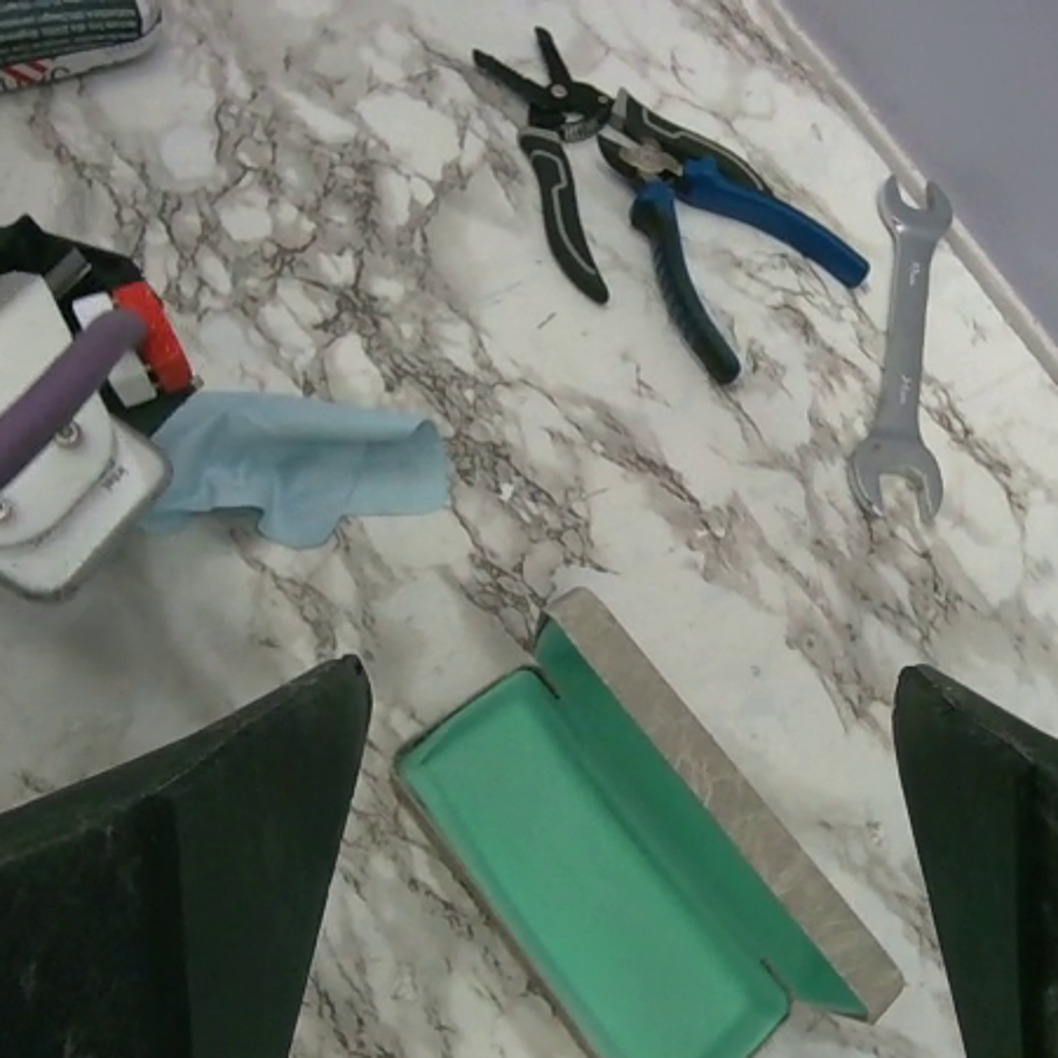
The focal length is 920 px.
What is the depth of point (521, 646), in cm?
36.9
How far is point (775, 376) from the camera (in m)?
0.455
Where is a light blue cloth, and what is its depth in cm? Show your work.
Position in the image: (313, 463)
Endpoints: (291, 544), (307, 400)
Size in the image = √((307 − 291)² + (544 − 400)²) = 145 px
True size ≈ 5.7 cm
Distance from the camera = focal length × true size ÷ size in the image = 920 × 5.7 ÷ 145 = 36.2 cm
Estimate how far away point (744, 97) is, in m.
0.527
